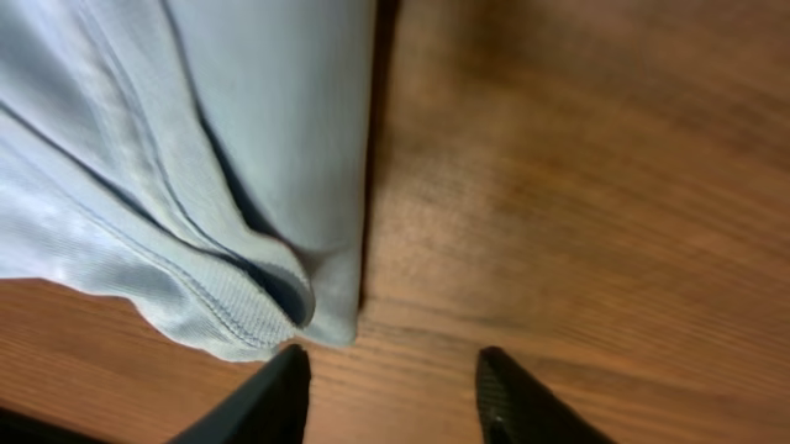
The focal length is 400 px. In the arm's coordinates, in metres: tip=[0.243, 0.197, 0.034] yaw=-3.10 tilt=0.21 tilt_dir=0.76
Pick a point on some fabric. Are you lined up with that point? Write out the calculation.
Fabric: at (185, 102)
Spot straight below the gripper: (412, 258)
Error right in the image ~ -0.052 m
Error up in the image ~ 0.053 m
Image right, in the arm's axes = (cos(yaw), sin(yaw)) = (cos(-3.10), sin(-3.10)) = (-0.999, -0.042)
Image up, in the arm's axes = (-sin(yaw), cos(yaw)) = (0.042, -0.999)
Move = error right * image right + error up * image up = -0.052 * (-0.999, -0.042) + 0.053 * (0.042, -0.999) = (0.054, -0.051) m
New position = tip + move = (0.243, 0.197) + (0.054, -0.051) = (0.297, 0.146) m
Distance to move = sqrt(0.054**2 + (-0.051)**2) = 0.074 m
Lined up (within 0.02 m)? 0.074 >= 0.02, so no
